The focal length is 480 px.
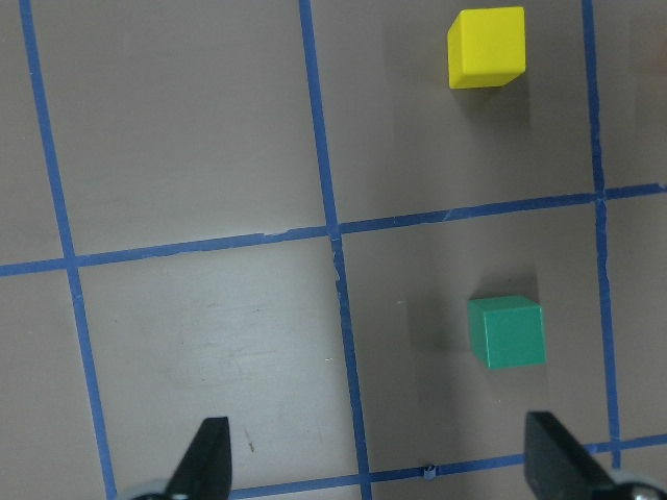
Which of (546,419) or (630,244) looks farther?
(630,244)

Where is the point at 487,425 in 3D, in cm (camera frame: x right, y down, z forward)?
(14.2, 16.4, 45.5)

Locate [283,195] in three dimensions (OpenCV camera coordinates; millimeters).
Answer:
(-47, -51, 432)

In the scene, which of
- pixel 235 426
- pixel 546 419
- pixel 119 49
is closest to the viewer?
pixel 546 419

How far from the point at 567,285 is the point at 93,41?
0.47 metres

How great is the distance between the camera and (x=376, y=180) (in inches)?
16.98

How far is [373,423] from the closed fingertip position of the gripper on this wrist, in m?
0.31

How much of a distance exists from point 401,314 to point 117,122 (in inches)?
12.02

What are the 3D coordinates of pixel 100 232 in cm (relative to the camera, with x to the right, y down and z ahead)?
(-21.1, -1.7, 43.3)

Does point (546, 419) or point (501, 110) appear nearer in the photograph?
point (546, 419)

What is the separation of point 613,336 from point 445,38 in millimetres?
312

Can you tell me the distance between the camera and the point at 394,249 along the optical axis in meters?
0.44

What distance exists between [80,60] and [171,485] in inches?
16.52

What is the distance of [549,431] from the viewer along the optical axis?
0.13 meters

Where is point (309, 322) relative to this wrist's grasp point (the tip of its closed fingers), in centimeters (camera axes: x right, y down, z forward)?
(-3.7, 0.7, 28.3)

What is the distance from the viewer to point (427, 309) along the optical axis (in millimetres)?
443

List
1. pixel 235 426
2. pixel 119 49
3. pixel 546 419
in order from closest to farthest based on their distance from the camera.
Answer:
pixel 546 419, pixel 119 49, pixel 235 426

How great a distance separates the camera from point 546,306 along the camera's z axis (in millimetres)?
444

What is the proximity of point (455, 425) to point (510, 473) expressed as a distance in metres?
0.07

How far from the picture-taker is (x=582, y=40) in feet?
1.38

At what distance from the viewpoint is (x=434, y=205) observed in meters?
0.43

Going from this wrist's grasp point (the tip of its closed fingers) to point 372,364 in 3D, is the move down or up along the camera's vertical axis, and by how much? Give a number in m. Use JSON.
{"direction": "down", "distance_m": 0.047}

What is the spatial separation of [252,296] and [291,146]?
139 mm

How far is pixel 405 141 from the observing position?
1.404 ft

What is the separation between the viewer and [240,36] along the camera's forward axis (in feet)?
1.37

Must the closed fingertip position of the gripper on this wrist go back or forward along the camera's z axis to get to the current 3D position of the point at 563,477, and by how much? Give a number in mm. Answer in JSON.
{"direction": "back", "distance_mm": 41}

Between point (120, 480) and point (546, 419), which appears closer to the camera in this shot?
point (546, 419)
